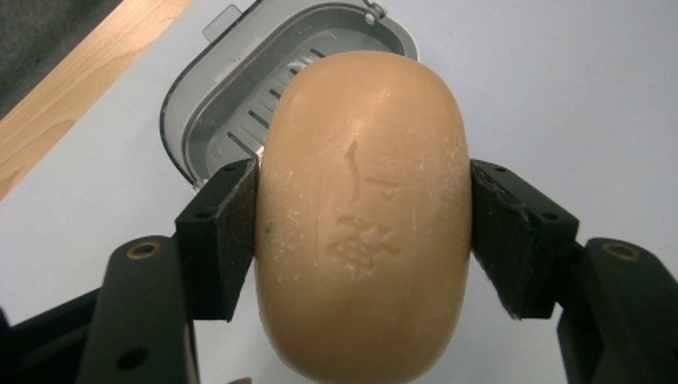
For the log: distance between the grey slotted soap dish at (240, 103) and pixel (608, 63) (millimeters)? Just the number. If it isn't there, say "n/a".
226

What's the distance to pixel (352, 282) from the camera position (millimeters)? Just the number.
80

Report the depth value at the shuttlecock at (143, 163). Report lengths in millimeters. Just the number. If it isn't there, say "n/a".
n/a

Pixel (430, 346) from pixel (614, 133), distance (millimeters)? Just the number.
200

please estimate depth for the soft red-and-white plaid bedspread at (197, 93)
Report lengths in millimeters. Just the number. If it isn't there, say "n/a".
n/a

